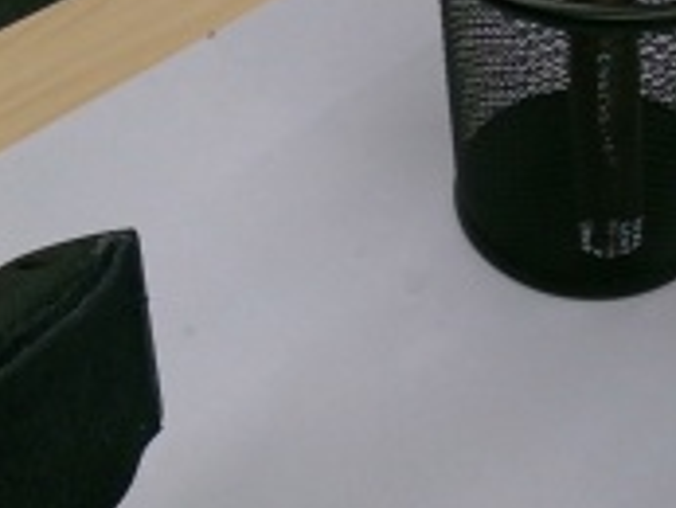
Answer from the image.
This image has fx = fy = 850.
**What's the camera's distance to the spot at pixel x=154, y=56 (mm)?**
366 mm.

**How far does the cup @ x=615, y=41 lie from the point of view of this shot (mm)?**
162 mm.

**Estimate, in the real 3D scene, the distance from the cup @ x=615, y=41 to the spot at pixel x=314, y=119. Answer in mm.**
150 mm.

